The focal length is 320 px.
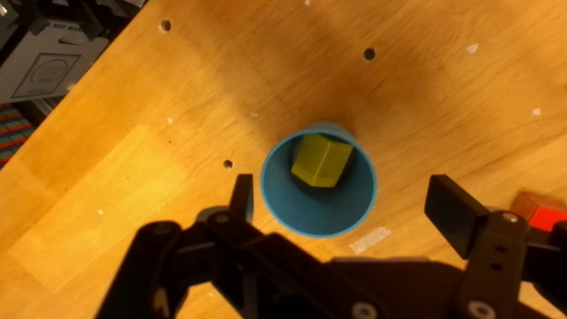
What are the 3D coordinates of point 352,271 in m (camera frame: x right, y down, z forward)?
(0.019, 0.031, 0.090)

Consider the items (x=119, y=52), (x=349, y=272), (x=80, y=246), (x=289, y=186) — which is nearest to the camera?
(x=349, y=272)

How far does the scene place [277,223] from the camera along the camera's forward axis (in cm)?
32.1

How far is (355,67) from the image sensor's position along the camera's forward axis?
10.38 inches

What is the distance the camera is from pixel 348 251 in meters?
0.317

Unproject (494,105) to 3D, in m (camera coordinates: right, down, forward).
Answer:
(0.165, -0.043, 0.256)

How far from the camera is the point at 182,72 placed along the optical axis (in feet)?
0.949

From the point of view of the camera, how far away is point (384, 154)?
11.11 inches

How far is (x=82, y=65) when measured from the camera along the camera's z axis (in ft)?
3.340

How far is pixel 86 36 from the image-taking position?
897 millimetres

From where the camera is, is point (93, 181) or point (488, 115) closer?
point (488, 115)

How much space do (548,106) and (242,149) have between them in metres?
0.250

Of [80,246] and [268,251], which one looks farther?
[80,246]

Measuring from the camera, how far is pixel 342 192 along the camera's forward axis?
0.248 metres

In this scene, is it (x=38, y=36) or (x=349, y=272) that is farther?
(x=38, y=36)

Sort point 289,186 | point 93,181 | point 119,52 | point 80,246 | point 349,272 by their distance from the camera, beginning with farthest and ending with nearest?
point 80,246 > point 93,181 > point 119,52 > point 289,186 > point 349,272

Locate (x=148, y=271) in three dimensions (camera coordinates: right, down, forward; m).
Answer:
(-0.037, 0.030, 0.087)

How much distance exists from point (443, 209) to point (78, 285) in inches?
16.67

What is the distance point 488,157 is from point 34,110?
4.243 feet

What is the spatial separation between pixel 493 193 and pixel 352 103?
144 millimetres

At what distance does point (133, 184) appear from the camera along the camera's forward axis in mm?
335

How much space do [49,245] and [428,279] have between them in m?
0.435

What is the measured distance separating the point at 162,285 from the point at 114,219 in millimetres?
311
